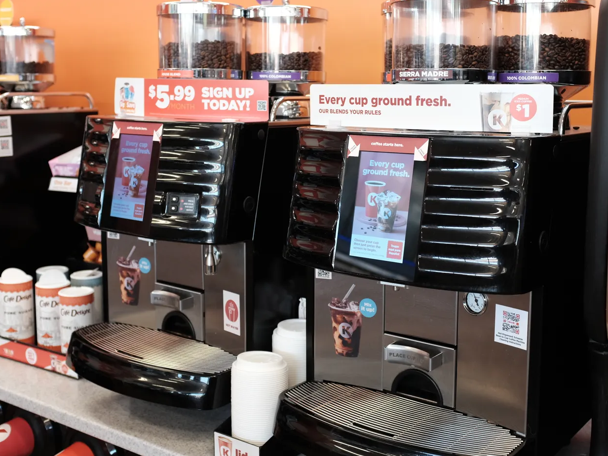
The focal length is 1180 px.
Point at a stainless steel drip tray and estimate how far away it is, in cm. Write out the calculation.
Position in the image: (153, 365)
Edges: (68, 345), (229, 384)
Span in pixels = sqrt((229 - 68)^2 + (384 - 345)^2) = 166 px
True span: about 29.1 cm
Depth = focal length * true span / span in pixels = 1180 * 29.1 / 166 = 206.9 cm
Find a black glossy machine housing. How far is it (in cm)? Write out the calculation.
Position in the image: (222, 217)
Edges: (157, 401), (232, 123)
Span in pixels = sqrt((232 - 157)^2 + (401 - 123)^2) = 288 px
True span: about 50.4 cm
Depth = focal length * true span / span in pixels = 1180 * 50.4 / 288 = 206.5 cm
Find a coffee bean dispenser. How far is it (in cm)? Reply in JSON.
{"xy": [545, 37], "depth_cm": 193.9}
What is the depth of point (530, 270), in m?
1.71
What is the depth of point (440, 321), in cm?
186.9
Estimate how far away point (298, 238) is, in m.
1.88
